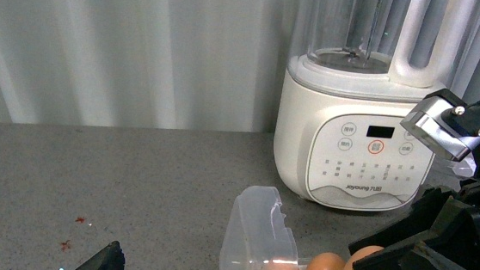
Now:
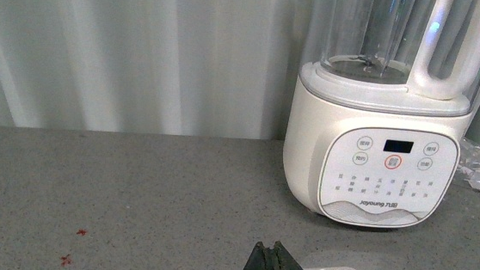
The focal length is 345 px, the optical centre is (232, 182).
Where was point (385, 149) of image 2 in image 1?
[368, 134]
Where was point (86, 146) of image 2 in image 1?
[82, 141]
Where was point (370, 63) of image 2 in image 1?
[354, 54]
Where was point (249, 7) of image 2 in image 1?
[239, 3]
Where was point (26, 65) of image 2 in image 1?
[22, 62]
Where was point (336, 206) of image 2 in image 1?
[324, 191]
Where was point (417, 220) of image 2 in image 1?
[401, 203]
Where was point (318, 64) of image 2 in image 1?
[305, 56]
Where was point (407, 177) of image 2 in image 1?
[389, 161]
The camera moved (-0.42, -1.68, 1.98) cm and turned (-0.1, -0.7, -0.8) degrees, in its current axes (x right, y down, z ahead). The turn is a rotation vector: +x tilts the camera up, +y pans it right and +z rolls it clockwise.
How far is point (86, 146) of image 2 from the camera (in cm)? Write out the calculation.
In image 1: (82, 141)
Lens distortion: small
Without the rotation = (82, 141) rotated by (0.1, 0.7, 0.8) degrees = (88, 139)
Disparity in y = 139 − 146 = -7 px, too small to triangulate
Depth by eye ≈ 62.8 cm
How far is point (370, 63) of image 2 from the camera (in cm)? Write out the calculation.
In image 1: (354, 54)
Lens distortion: small
Without the rotation = (354, 54) rotated by (0.1, 0.7, 0.8) degrees = (361, 54)
Disparity in x = 361 − 370 = -9 px, too small to triangulate
Depth by eye ≈ 42.2 cm
